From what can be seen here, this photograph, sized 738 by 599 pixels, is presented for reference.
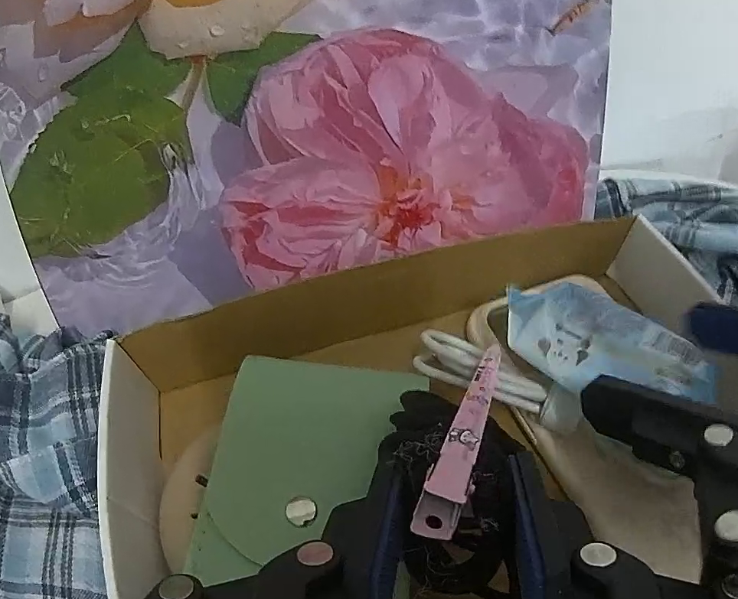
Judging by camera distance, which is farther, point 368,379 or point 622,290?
point 622,290

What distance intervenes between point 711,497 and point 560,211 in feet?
0.60

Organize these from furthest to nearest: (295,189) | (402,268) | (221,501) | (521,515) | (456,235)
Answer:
(456,235), (295,189), (402,268), (221,501), (521,515)

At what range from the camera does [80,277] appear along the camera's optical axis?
205mm

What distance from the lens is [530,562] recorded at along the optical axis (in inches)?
2.88

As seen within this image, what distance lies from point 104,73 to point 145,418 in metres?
0.14

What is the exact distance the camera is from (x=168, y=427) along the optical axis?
0.578 ft

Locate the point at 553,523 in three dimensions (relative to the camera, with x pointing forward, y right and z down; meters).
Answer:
(0.081, 0.035, 0.044)

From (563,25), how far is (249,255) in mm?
180

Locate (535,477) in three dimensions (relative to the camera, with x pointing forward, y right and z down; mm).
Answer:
(99, 38, 41)

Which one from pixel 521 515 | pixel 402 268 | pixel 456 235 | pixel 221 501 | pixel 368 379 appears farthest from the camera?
pixel 456 235

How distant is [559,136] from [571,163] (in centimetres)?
1.6

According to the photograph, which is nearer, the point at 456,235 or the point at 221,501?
the point at 221,501

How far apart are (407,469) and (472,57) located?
16.8 cm

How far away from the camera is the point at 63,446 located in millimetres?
159

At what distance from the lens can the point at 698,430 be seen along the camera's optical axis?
8.9cm

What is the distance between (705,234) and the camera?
199 millimetres

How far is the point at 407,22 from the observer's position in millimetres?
173

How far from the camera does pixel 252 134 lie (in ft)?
0.62

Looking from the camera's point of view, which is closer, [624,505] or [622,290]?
[624,505]

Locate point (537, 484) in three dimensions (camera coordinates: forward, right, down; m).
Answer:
(0.095, 0.037, 0.042)

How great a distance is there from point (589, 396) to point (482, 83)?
142mm

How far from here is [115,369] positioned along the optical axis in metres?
0.15
